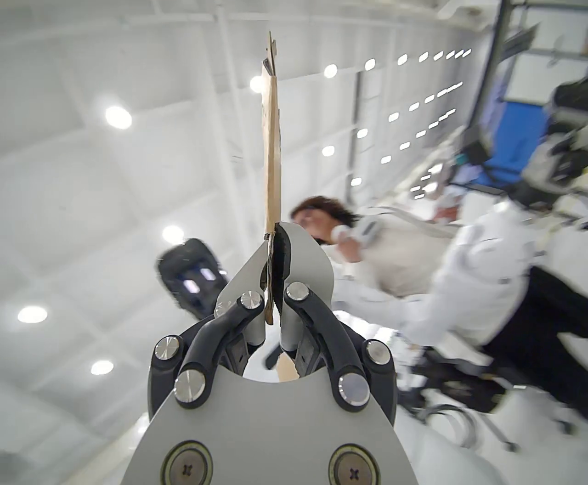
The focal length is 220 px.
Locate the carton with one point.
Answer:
[272, 151]

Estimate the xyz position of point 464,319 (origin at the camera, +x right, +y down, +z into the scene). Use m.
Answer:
(0.385, 0.174, 0.421)

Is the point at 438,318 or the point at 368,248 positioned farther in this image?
the point at 368,248

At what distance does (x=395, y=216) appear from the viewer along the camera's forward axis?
2.843ft

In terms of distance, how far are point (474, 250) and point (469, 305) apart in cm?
13.0

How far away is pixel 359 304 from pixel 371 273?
29.8cm

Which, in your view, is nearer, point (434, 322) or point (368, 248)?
point (434, 322)

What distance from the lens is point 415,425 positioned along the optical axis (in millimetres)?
345

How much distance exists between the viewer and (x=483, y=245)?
0.330 metres

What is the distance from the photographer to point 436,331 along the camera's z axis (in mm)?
490

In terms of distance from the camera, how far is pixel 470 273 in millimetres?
368

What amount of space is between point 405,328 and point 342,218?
1.786 feet

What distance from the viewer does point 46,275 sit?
3.097 m

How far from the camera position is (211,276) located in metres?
0.690

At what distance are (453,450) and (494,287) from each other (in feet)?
0.896

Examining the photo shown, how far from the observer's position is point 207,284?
0.677 metres

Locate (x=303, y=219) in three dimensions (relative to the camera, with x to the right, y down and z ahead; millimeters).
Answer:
(101, -72, 984)
